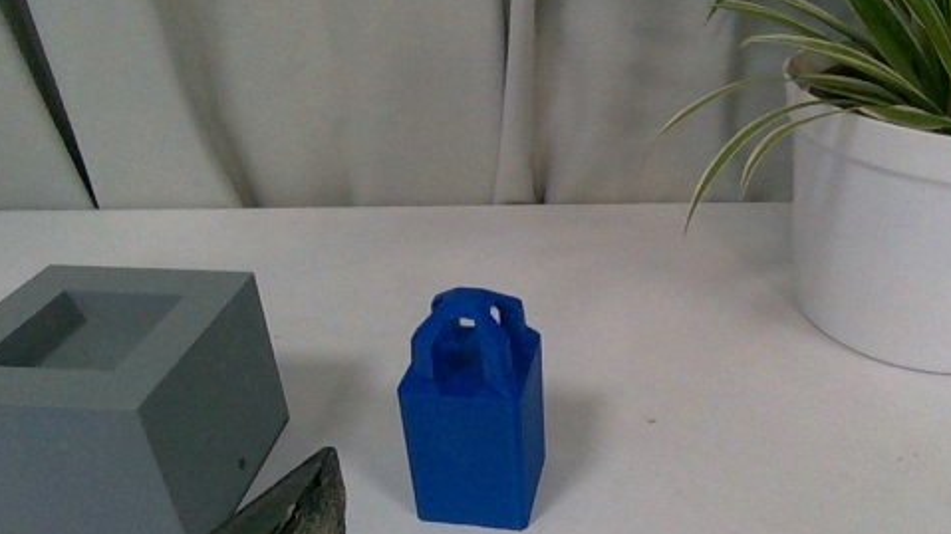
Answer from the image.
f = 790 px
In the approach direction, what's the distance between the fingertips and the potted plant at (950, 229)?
About 24.9 cm, forward only.
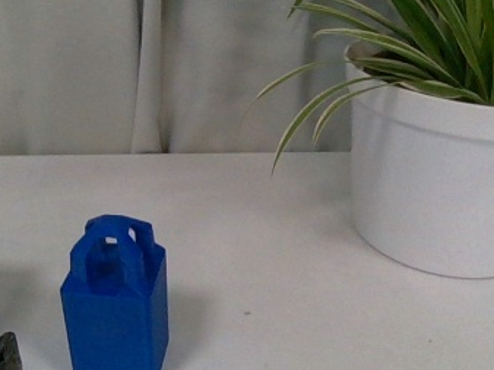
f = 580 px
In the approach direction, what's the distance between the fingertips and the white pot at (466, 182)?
About 25.0 cm, forward only.
